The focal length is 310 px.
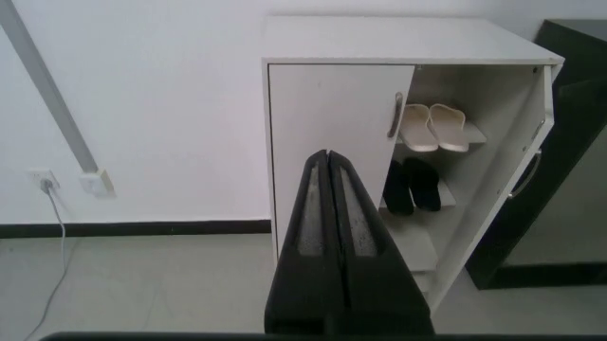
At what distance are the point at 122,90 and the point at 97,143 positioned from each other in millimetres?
209

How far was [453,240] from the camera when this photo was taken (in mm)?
862

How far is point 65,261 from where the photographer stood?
1.093 m

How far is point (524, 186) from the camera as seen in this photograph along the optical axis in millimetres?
788

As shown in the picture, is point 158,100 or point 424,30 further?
point 158,100

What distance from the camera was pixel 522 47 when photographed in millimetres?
574

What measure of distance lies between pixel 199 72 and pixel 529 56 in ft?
2.335

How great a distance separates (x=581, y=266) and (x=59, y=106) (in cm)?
175.6

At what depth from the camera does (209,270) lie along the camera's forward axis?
1077 millimetres

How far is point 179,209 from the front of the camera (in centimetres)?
110.7

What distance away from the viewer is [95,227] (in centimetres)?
113.4

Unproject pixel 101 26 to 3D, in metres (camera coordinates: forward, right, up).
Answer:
(0.724, -0.465, 0.341)

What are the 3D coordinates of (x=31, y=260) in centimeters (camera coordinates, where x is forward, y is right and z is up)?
(109.2, -94.5, -30.9)

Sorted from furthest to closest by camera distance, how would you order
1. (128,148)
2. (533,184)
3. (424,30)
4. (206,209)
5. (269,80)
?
(206,209) → (128,148) → (533,184) → (424,30) → (269,80)

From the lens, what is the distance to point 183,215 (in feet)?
3.688

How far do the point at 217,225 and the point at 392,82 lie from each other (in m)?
0.847

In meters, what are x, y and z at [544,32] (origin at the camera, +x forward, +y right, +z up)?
(0.754, 0.594, 0.343)

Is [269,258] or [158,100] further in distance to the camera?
[269,258]

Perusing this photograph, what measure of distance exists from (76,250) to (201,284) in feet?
1.628

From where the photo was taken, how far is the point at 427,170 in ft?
2.983

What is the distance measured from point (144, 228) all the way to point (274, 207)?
2.261 feet

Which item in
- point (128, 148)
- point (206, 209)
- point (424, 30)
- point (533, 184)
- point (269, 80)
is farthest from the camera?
point (206, 209)

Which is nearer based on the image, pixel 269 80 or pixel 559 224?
pixel 269 80
